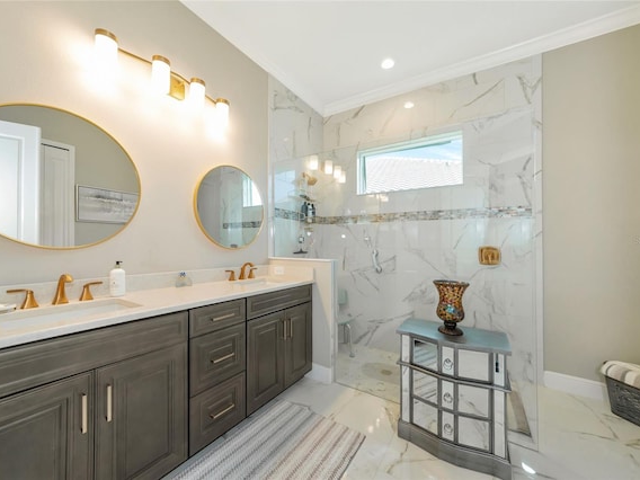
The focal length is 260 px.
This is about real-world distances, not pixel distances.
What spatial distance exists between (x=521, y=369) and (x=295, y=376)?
1.58m

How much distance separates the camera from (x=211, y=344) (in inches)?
54.4

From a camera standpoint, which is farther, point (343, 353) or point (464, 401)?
point (343, 353)

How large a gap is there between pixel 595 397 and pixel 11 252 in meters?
3.77

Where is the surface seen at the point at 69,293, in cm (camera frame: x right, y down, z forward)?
(-127, 27, 127)

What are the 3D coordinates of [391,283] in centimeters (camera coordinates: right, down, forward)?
(71, 43, 260)

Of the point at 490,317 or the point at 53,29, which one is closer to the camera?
the point at 53,29

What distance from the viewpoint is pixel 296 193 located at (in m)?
2.84

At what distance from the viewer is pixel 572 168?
2121 mm

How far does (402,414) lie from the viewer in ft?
5.21

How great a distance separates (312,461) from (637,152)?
3003 millimetres

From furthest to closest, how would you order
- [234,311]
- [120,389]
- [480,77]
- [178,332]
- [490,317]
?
[480,77], [490,317], [234,311], [178,332], [120,389]

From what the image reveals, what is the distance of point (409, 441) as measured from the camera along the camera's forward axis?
1.55m

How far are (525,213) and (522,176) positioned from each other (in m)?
0.28

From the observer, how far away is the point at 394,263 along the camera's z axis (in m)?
2.59

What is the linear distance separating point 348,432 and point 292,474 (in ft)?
1.45

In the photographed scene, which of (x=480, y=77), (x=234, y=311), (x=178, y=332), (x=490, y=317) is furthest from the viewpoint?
(x=480, y=77)

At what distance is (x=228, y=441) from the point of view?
1.52 metres

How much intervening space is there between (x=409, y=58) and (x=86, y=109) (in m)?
2.54

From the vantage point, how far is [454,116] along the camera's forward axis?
2.57 metres

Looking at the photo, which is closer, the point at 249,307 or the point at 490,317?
the point at 249,307

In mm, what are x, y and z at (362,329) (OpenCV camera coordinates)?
(432, 929, 2695)

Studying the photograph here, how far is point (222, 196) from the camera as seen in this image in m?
2.08
